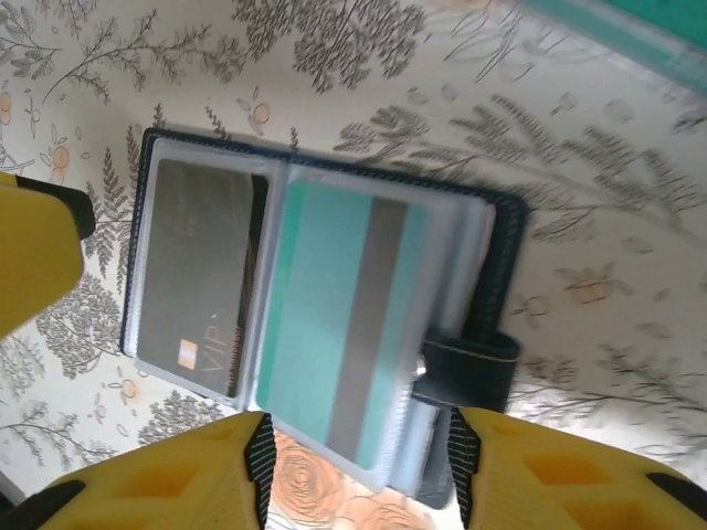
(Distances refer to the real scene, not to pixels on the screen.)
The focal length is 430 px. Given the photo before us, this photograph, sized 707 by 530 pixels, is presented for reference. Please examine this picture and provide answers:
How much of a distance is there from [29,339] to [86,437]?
66mm

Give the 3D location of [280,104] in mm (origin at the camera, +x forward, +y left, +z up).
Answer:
(161, 29, 60)

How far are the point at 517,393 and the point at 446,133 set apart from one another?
8.4cm

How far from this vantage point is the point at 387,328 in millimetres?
135

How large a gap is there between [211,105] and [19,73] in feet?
0.450

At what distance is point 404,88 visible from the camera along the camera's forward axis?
14.1 cm

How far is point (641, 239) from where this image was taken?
0.115m

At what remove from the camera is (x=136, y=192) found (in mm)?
193

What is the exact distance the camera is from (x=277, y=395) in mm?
155

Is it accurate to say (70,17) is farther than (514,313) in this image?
Yes

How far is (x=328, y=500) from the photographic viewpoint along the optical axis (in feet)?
0.529

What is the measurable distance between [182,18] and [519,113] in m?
0.144

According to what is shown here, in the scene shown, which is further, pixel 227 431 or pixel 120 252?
pixel 120 252

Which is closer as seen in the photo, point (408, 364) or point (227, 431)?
point (227, 431)

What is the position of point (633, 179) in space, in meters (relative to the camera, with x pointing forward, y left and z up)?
(0.115, -0.075, 0.023)

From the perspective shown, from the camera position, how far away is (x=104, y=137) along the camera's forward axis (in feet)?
0.664

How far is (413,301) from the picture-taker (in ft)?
0.428
